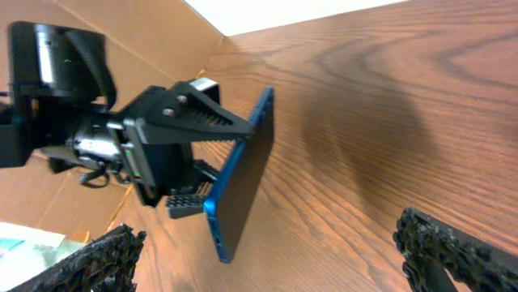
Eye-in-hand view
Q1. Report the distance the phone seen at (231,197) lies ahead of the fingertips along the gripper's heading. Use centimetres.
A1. 7.4

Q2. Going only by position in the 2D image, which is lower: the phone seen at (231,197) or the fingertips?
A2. the fingertips

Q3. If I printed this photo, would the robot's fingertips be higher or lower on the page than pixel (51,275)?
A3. higher

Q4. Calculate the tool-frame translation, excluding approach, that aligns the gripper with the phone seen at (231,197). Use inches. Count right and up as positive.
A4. (-0.7, -1.4)

